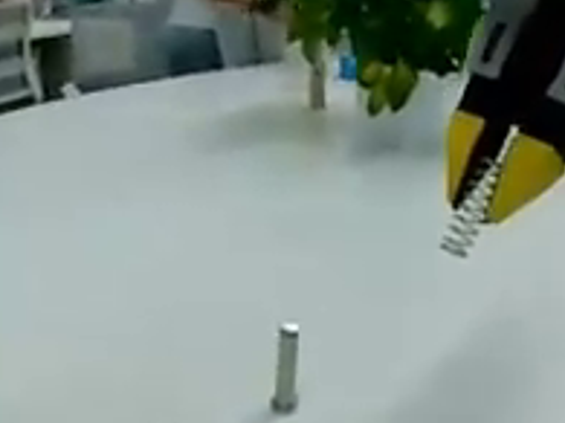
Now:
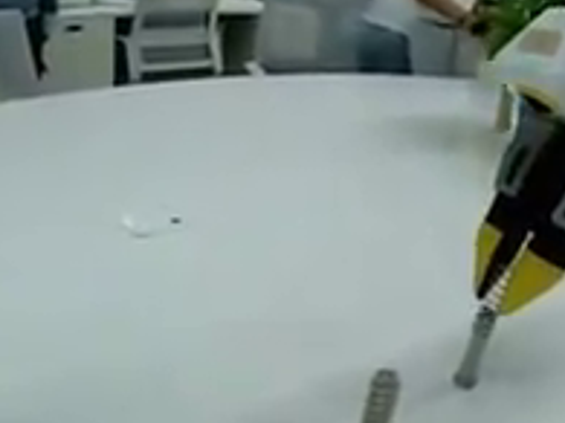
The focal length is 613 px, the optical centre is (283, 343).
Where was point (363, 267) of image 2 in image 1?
[165, 291]
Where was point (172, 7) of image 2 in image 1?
out of view
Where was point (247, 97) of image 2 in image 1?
[49, 123]
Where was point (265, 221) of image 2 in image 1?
[59, 260]
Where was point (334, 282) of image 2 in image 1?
[133, 315]
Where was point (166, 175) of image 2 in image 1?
out of view
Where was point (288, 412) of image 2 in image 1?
out of view
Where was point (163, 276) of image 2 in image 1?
out of view
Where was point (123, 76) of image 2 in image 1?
out of view
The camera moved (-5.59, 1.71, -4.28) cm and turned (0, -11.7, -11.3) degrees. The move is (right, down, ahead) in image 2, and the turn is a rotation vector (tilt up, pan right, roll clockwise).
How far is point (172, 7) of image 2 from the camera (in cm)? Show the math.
Match in image 1: out of view, so can't triangulate
Depth by eye ≈ 272.0 cm
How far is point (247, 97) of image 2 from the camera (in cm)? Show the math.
Match in image 1: (49, 123)
Lens distortion: too large to triangulate
Depth by eye ≈ 105.1 cm
